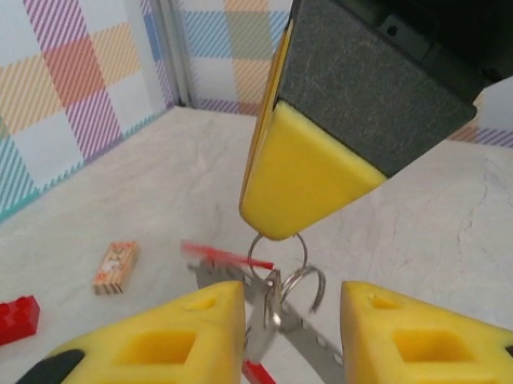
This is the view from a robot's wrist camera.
### Would a gripper starting at the left edge of the image have less or more risk of hitting the small tan block at pixel (116, 266) than one at the right edge?
More.

### If the camera panned right, would the small tan block at pixel (116, 266)'s distance from the centre of the view grow?
Yes.

